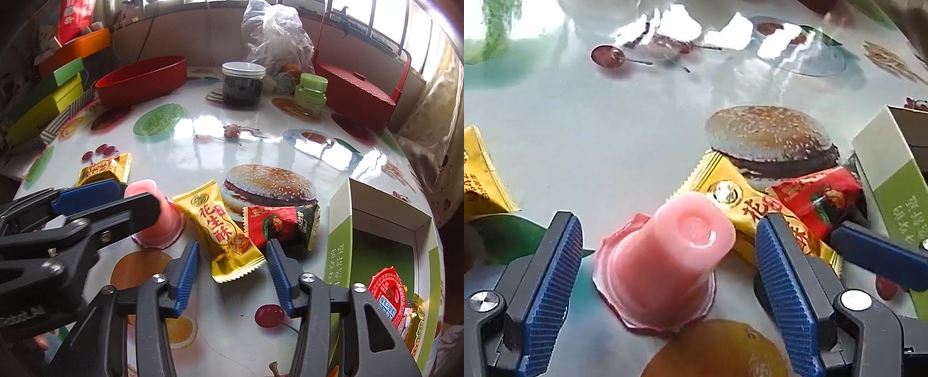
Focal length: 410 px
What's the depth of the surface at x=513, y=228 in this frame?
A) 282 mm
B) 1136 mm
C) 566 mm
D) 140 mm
D)

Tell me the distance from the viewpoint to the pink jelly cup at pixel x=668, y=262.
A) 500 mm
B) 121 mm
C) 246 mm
B)

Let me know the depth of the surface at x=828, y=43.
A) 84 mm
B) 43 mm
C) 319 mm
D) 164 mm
C)

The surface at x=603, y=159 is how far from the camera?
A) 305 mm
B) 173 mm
B)

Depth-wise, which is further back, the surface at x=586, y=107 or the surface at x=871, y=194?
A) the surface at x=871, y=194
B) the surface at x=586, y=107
A)

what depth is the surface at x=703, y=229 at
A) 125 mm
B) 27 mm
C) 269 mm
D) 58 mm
A)

